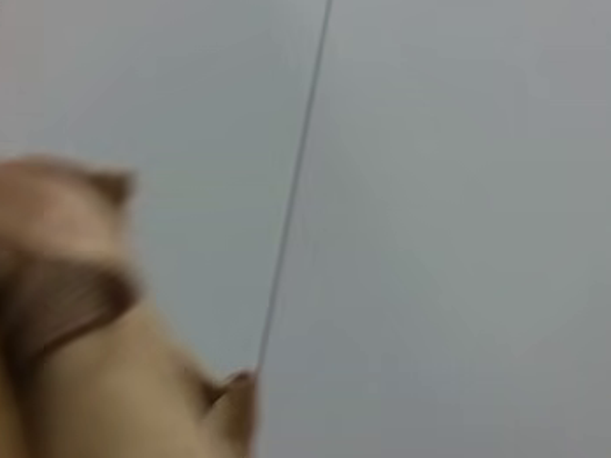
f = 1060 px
pixel <483, 320> depth from viewpoint	64 cm
pixel <385, 285> depth	69 cm
sensor-to-pixel <460, 420> distance	63 cm
pixel <194, 116> distance to camera	85 cm
viewer distance to pixel <276, 432>	71 cm
distance from camera to pixel <576, 258>	62 cm
camera range to pixel <431, 183>	69 cm
